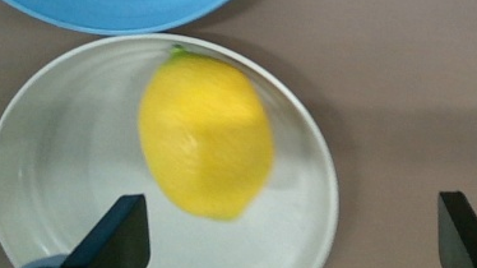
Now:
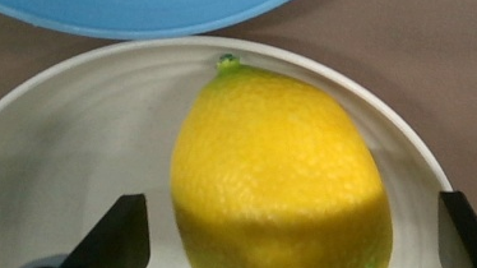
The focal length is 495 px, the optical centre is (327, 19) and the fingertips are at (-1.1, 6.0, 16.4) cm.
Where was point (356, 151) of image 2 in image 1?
[246, 102]
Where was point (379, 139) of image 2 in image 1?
[272, 97]
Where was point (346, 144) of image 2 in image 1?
[239, 98]
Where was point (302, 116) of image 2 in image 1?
[213, 80]
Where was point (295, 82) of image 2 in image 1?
[216, 61]
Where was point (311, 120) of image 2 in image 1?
[218, 83]
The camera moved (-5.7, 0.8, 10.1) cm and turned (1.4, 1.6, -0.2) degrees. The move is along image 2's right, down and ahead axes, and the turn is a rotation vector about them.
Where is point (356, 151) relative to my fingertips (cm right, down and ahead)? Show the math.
Match in image 1: (246, 102)
Lens distortion: small
Corrected for the turn = (246, 102) rotated by (-1.4, -1.6, 0.2) degrees = (231, 115)
Shift in x = 231 − 356 = -125 px
Pixels from centre = 231 − 327 = -96 px
Depth = (focal length × move right − pixels from centre × move ahead) ÷ shift = (495 × (-5.7) − (-96) × 10.1) ÷ (-125) = (-2821.5 − (-969.6)) ÷ (-125) = -1851.9 ÷ (-125) = 14.8 cm
Right of the camera = (x − centre x) × depth ÷ focal length = (356 − 327) × 14.8 ÷ 495 = 0.9 cm
Down from the camera = (y − centre y) × depth ÷ focal length = (151 − 19) × 14.8 ÷ 495 = 3.9 cm
From the fingertips = (right, down, depth) − fingertips = (0.9, 3.9, 14.8) − (-1.1, 6.0, 16.4) = (2.0, -2.1, -1.6) cm
Would the fingertips close on that exact spot? no
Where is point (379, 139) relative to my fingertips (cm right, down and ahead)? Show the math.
Match in image 1: (272, 97)
Lens distortion: small
Corrected for the turn = (272, 97) rotated by (-1.4, -1.6, 0.2) degrees = (257, 110)
Shift in x = 257 − 379 = -122 px
Pixels from centre = 257 − 327 = -70 px
Depth = (focal length × move right − pixels from centre × move ahead) ÷ shift = (495 × (-5.7) − (-70) × 10.1) ÷ (-122) = (-2821.5 − (-707)) ÷ (-122) = -2114.5 ÷ (-122) = 17.3 cm
Right of the camera = (x − centre x) × depth ÷ focal length = (379 − 327) × 17.3 ÷ 495 = 1.8 cm
Down from the camera = (y − centre y) × depth ÷ focal length = (139 − 19) × 17.3 ÷ 495 = 4.2 cm
From the fingertips = (right, down, depth) − fingertips = (1.8, 4.2, 17.3) − (-1.1, 6.0, 16.4) = (2.9, -1.8, 0.9) cm
Would the fingertips close on that exact spot? maybe
